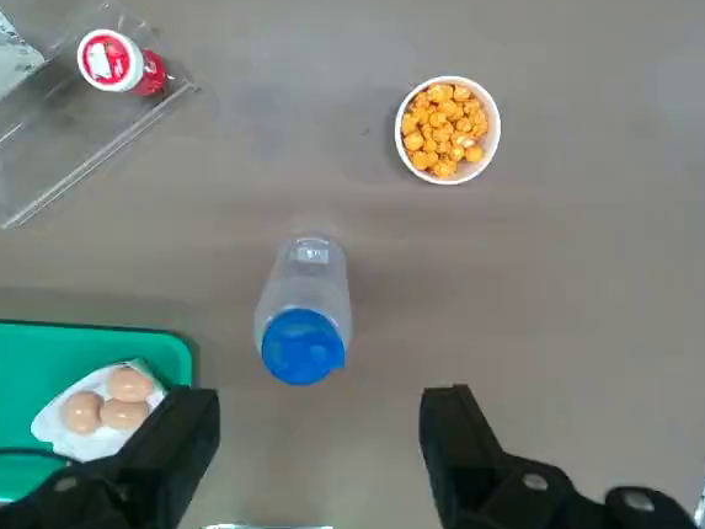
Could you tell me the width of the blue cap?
6.2 centimetres

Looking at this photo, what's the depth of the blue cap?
36.9 centimetres

